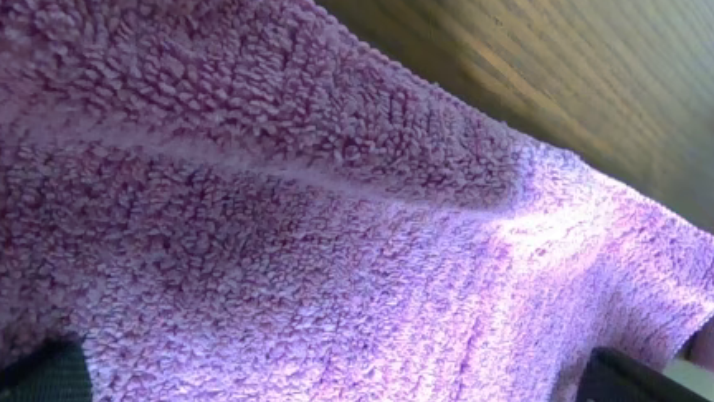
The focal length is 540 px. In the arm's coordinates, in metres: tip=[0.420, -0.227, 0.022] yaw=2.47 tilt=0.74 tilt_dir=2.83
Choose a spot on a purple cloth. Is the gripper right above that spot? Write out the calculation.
Purple cloth: at (121, 162)
Spot straight below the gripper: (239, 317)
Offset right in the image: about -0.022 m
Offset up in the image: about 0.036 m
Image right, in the arm's axes = (cos(yaw), sin(yaw)) = (cos(2.47), sin(2.47)) = (-0.783, 0.622)
Image up, in the arm's axes = (-sin(yaw), cos(yaw)) = (-0.622, -0.783)
Move = offset right * image right + offset up * image up = -0.022 * (-0.783, 0.622) + 0.036 * (-0.622, -0.783) = (-0.005, -0.042) m
New position = tip + move = (0.420, -0.227) + (-0.005, -0.042) = (0.415, -0.269) m
Length of the move = sqrt((-0.005)^2 + (-0.042)^2) = 0.042 m
Lined up (within 0.02 m)? 0.042 >= 0.02, so no
